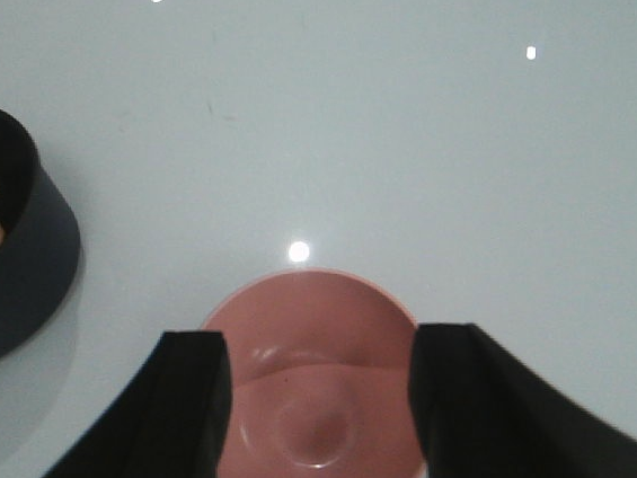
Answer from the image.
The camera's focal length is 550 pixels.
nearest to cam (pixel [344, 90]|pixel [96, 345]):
pixel [96, 345]
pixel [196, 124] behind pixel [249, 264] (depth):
7.8 centimetres
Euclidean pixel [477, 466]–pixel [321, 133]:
39.8 centimetres
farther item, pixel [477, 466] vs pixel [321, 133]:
pixel [321, 133]
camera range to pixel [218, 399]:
9.7 centimetres
